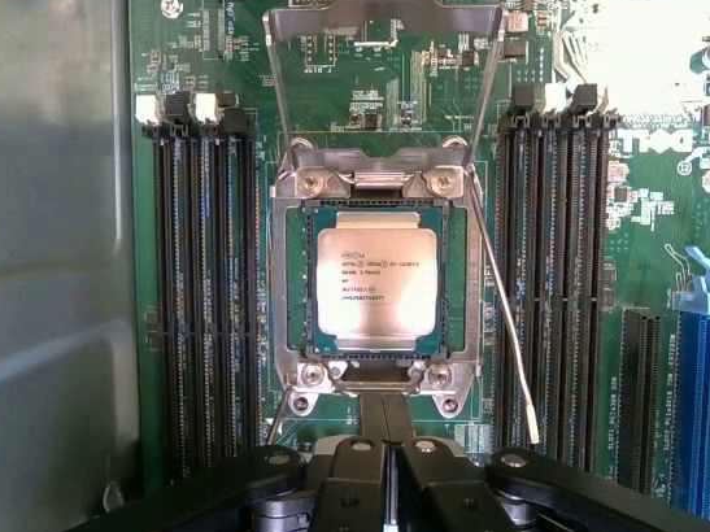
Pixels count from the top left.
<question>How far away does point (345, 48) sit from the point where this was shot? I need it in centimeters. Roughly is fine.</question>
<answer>18</answer>
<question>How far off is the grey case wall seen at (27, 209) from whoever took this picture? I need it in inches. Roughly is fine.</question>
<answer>5</answer>
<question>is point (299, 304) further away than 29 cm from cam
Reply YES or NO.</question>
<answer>NO</answer>
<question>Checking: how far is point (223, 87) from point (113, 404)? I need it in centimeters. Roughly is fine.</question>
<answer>12</answer>
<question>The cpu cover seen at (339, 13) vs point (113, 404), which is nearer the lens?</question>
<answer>cpu cover seen at (339, 13)</answer>
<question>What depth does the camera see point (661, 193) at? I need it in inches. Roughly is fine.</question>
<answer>7</answer>
